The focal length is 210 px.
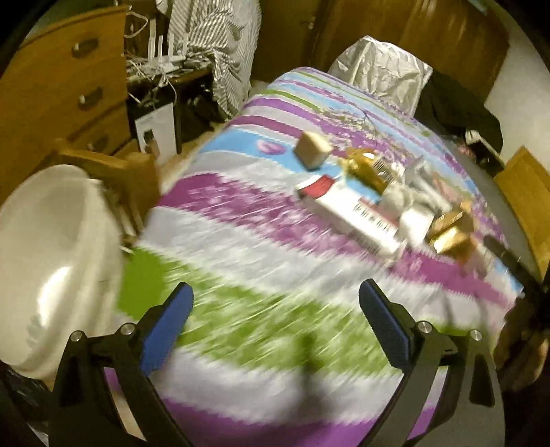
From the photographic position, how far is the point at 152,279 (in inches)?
5.49

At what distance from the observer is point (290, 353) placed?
0.131 m

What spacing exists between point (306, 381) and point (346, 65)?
1.896 meters

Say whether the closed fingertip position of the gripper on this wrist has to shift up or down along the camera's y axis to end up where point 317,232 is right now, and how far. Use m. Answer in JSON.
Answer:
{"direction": "up", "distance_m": 0.030}

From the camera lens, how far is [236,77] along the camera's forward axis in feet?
3.782

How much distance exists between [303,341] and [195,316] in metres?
0.080

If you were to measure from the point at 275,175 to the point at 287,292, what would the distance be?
0.143 meters

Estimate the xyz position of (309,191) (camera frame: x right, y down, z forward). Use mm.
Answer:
(37, -41, 234)

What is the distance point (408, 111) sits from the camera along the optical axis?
1.220 metres

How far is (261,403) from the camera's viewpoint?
10.5cm

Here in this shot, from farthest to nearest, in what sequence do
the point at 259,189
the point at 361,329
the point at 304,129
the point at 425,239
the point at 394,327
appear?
the point at 304,129
the point at 425,239
the point at 259,189
the point at 361,329
the point at 394,327

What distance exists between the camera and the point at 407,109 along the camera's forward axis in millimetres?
1212

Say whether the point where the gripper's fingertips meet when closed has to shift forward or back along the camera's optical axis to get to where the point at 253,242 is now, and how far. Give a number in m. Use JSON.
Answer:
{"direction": "forward", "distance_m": 0.052}

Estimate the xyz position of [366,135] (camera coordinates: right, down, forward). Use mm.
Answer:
(217, -222, 443)

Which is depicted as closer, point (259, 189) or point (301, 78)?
point (259, 189)

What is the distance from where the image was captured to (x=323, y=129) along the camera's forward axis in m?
0.390

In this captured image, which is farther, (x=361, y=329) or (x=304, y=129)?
(x=304, y=129)

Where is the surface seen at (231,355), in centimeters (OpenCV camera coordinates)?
(-3.0, 8.5, 12.0)

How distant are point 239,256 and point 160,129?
0.921 m

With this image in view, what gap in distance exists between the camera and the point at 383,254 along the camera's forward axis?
0.210m

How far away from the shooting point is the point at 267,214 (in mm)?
207

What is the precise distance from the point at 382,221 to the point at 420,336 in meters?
0.195

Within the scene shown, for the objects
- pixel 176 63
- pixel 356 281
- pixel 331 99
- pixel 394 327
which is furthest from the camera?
pixel 176 63

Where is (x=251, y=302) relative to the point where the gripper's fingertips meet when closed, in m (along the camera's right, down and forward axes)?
(-0.019, 0.021, 0.018)

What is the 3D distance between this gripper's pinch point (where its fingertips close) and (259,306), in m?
0.032

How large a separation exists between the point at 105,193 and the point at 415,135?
1.004 metres

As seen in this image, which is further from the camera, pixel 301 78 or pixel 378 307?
pixel 301 78
